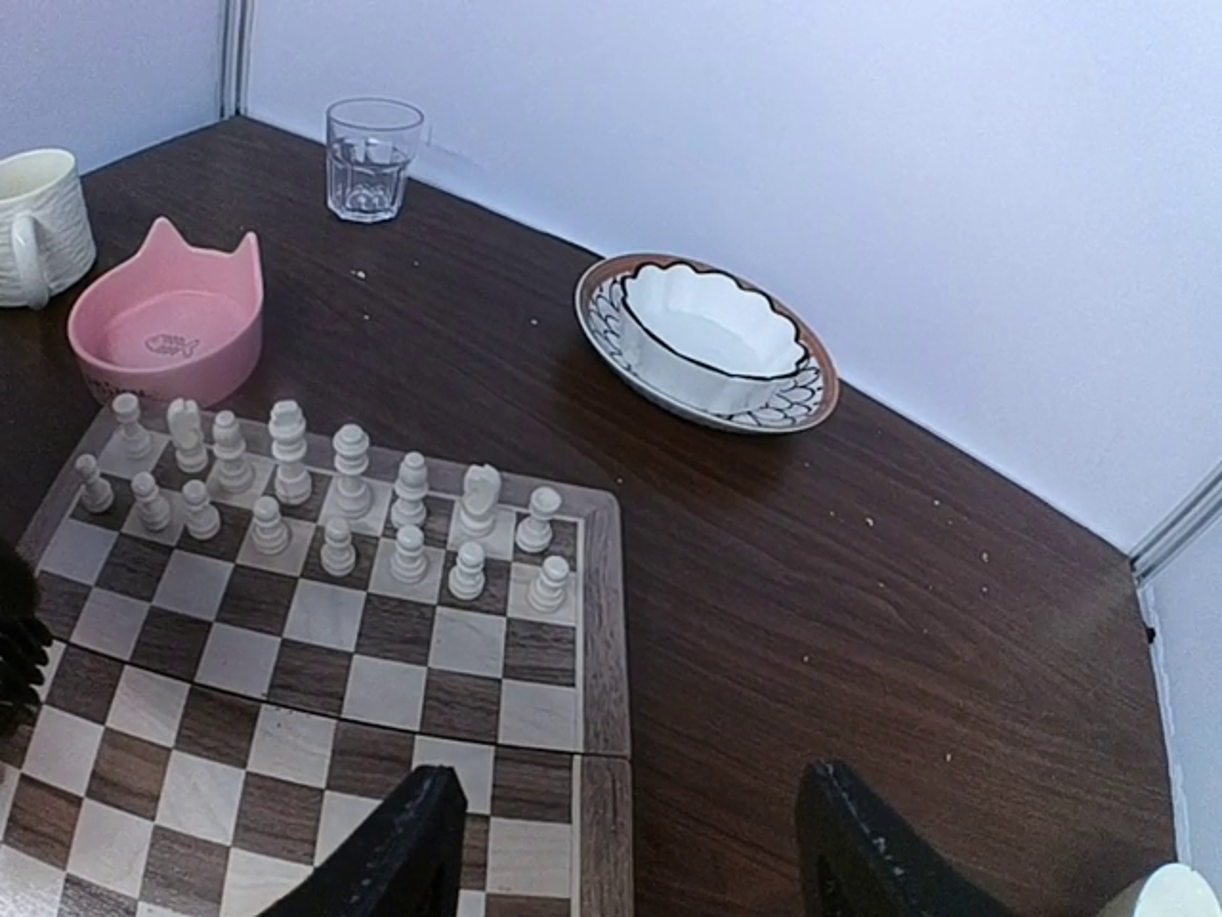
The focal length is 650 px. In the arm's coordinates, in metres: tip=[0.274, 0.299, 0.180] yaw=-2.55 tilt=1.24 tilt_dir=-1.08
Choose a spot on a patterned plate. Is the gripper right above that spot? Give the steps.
Patterned plate: at (804, 402)
Going straight down, the gripper lands at: (517, 899)
Error right in the image ≈ 0.177 m
Error up in the image ≈ 0.328 m
Image right, in the arm's axes = (cos(yaw), sin(yaw)) = (cos(-2.55), sin(-2.55)) = (-0.830, -0.558)
Image up, in the arm's axes = (-sin(yaw), cos(yaw)) = (0.558, -0.830)
Move = error right · image right + error up · image up = 0.177 · (-0.830, -0.558) + 0.328 · (0.558, -0.830) = (0.036, -0.371) m
Target = tip + move = (0.274, 0.299) + (0.036, -0.371) = (0.310, -0.072) m
Length of the move = √(0.036² + (-0.371)²) = 0.373 m
Lined up (within 0.02 m)? 0.373 ≥ 0.02, so no
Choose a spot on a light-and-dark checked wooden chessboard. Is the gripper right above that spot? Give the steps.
Light-and-dark checked wooden chessboard: at (239, 696)
Going straight down, the gripper lands at: (517, 899)
Error right in the image ≈ -0.114 m
Error up in the image ≈ 0.056 m
Image right, in the arm's axes = (cos(yaw), sin(yaw)) = (cos(-2.55), sin(-2.55)) = (-0.830, -0.558)
Image up, in the arm's axes = (-sin(yaw), cos(yaw)) = (0.558, -0.830)
Move = error right · image right + error up · image up = -0.114 · (-0.830, -0.558) + 0.056 · (0.558, -0.830) = (0.126, 0.017) m
Target = tip + move = (0.274, 0.299) + (0.126, 0.017) = (0.400, 0.316) m
Length of the move = √(0.126² + 0.017²) = 0.127 m
Lined up (within 0.02 m)? 0.127 ≥ 0.02, so no
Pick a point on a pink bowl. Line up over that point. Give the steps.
Pink bowl: at (167, 325)
Going straight down, the gripper lands at: (517, 899)
Error right in the image ≈ -0.263 m
Error up in the image ≈ 0.274 m
Image right, in the arm's axes = (cos(yaw), sin(yaw)) = (cos(-2.55), sin(-2.55)) = (-0.830, -0.558)
Image up, in the arm's axes = (-sin(yaw), cos(yaw)) = (0.558, -0.830)
Move = error right · image right + error up · image up = -0.263 · (-0.830, -0.558) + 0.274 · (0.558, -0.830) = (0.371, -0.081) m
Target = tip + move = (0.274, 0.299) + (0.371, -0.081) = (0.645, 0.218) m
Length of the move = √(0.371² + (-0.081)²) = 0.380 m
Lined up before the move (within 0.02 m)? 0.380 ≥ 0.02, so no
